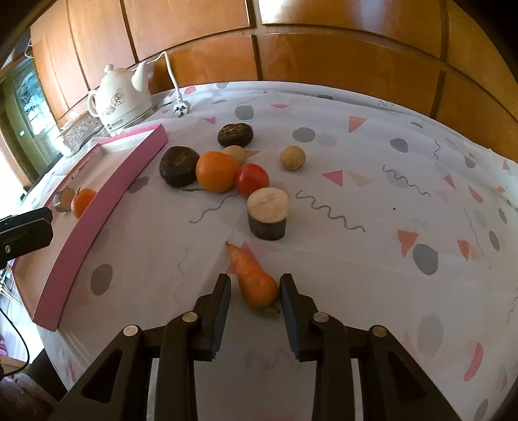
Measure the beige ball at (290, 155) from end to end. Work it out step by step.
True size ~ 2.5 cm
Opposite edges: (285, 148), (300, 168)
Size in pixels = sqrt((300 - 285)**2 + (168 - 148)**2) = 25 px
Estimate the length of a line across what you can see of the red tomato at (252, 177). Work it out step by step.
True size ~ 2.8 cm
Opposite edges: (236, 186), (265, 171)
Size in pixels = sqrt((265 - 236)**2 + (186 - 171)**2) = 33 px
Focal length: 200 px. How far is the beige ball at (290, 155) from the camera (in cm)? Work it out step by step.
Depth = focal length * true size / size in pixels = 200 * 2.5 / 25 = 20.0 cm
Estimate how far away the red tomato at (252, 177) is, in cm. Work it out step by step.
Depth = focal length * true size / size in pixels = 200 * 2.8 / 33 = 17.0 cm
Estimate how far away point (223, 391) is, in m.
0.084
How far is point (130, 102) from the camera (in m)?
0.334
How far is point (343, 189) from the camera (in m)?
0.174
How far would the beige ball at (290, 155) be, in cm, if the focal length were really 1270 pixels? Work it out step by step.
Depth = focal length * true size / size in pixels = 1270 * 2.5 / 25 = 127.0 cm
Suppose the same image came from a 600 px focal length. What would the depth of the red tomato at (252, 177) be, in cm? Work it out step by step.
Depth = focal length * true size / size in pixels = 600 * 2.8 / 33 = 50.9 cm
